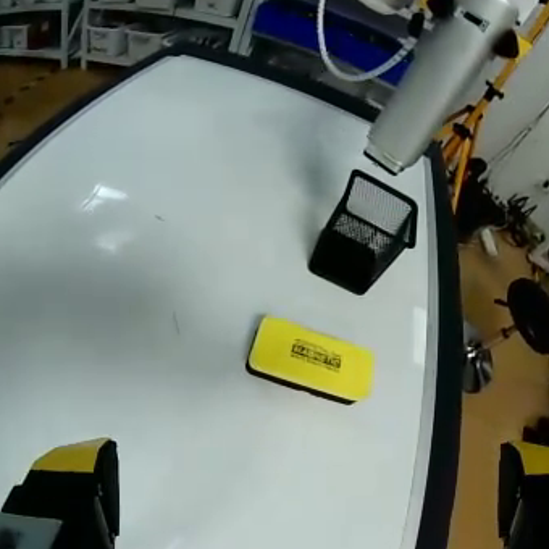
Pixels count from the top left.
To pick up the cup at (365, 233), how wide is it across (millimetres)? approximately 74 millimetres
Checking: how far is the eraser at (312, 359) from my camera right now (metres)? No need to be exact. approximately 0.29 metres
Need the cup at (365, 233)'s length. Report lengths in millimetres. approximately 121 millimetres
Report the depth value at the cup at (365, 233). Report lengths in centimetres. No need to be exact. approximately 31 centimetres
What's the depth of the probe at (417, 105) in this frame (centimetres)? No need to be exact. approximately 22 centimetres
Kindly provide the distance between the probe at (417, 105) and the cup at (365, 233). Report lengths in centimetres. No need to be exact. approximately 13 centimetres
